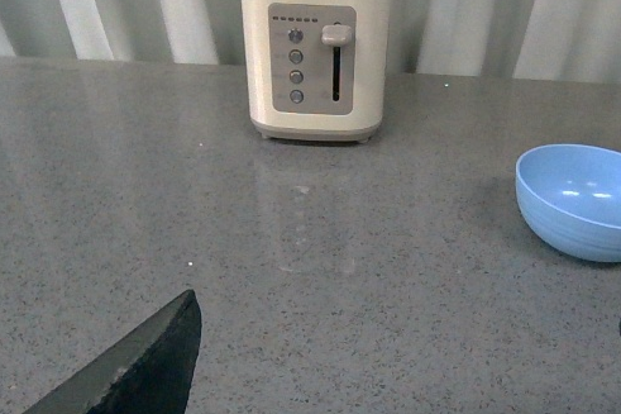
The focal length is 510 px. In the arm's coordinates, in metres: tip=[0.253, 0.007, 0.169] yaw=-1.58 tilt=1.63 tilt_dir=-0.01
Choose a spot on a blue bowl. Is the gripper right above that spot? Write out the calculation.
Blue bowl: at (602, 200)
Going straight down, the gripper lands: below the picture
Error right in the picture ≈ 0.215 m
Error up in the picture ≈ 0.325 m
Picture right, in the arm's axes = (cos(yaw), sin(yaw)) = (cos(-1.58), sin(-1.58)) = (-0.009, -1.000)
Picture up, in the arm's axes = (-sin(yaw), cos(yaw)) = (1.000, -0.009)
Move = error right × picture right + error up × picture up = 0.215 × (-0.009, -1.000) + 0.325 × (1.000, -0.009) = (0.323, -0.218) m
New position = tip + move = (0.253, 0.007) + (0.323, -0.218) = (0.576, -0.211) m
Length of the move = √(0.323² + (-0.218)²) = 0.390 m
Lined up (within 0.02 m)? 0.390 ≥ 0.02, so no
